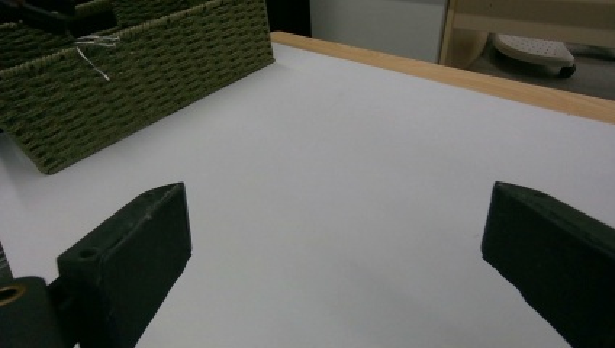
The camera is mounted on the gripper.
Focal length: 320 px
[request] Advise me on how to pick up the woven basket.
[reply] Grip it by the rim.
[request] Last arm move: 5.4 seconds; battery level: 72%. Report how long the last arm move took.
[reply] 5.4 seconds
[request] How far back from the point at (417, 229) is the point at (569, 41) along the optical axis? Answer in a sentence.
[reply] I'd say 86.8 centimetres.
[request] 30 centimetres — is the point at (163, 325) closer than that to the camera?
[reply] Yep.
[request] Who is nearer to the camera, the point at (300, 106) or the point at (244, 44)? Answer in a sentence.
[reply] That's the point at (300, 106).
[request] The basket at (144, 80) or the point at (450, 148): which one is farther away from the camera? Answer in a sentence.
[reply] The basket at (144, 80) is deeper.
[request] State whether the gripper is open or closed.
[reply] The gripper is open.
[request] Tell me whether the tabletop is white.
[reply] Yes, it's white.
